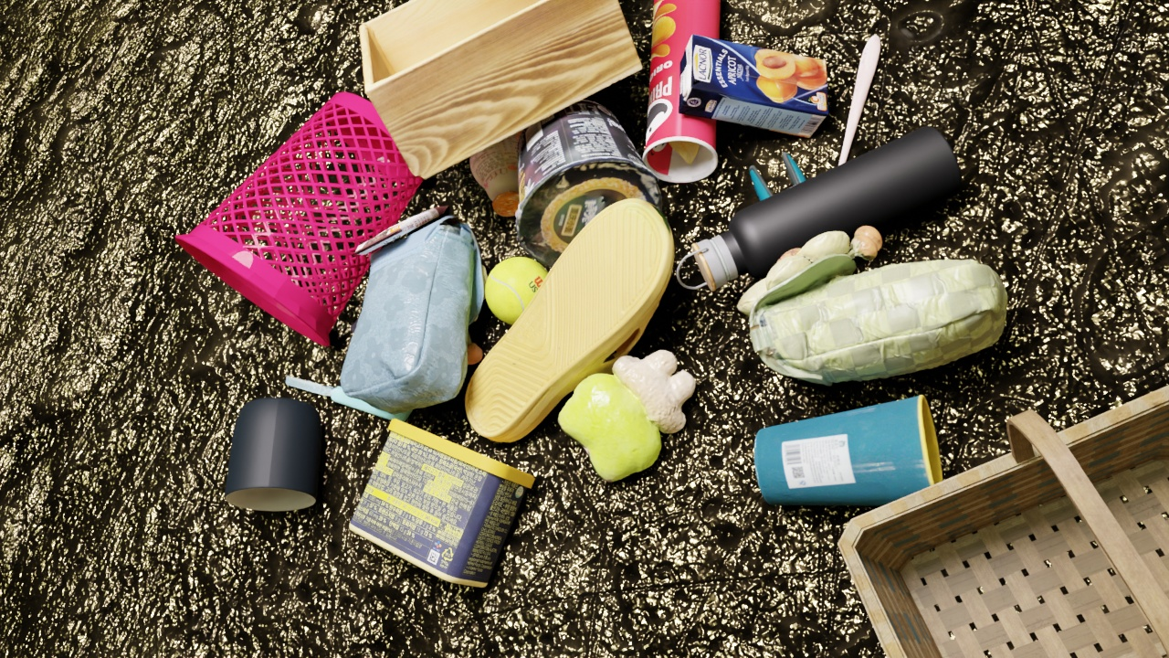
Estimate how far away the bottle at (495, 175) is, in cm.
87.7
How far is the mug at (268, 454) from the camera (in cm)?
84.9
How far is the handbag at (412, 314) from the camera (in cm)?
80.2
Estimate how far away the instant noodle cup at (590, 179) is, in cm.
78.1
